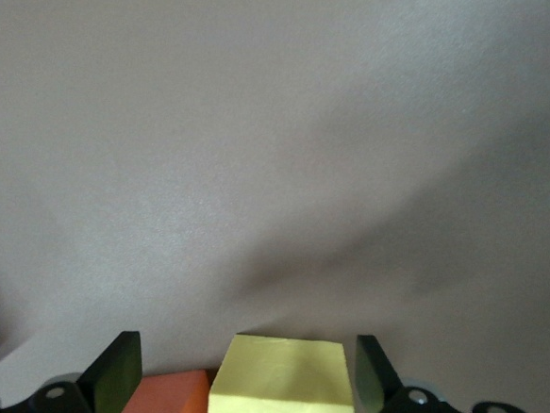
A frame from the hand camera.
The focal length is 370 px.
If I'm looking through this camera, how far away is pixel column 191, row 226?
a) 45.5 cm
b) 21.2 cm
b)

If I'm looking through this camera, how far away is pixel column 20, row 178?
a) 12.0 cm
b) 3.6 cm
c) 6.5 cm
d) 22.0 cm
d)

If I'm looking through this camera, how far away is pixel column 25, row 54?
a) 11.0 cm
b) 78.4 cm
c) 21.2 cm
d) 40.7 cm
c)

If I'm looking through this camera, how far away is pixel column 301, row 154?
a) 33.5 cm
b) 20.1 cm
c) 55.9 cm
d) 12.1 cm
b)

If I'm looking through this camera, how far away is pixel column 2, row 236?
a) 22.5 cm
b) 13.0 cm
a)

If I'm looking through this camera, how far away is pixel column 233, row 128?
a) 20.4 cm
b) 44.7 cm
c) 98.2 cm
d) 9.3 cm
a)

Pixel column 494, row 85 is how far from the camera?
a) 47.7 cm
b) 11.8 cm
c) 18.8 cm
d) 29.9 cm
c)

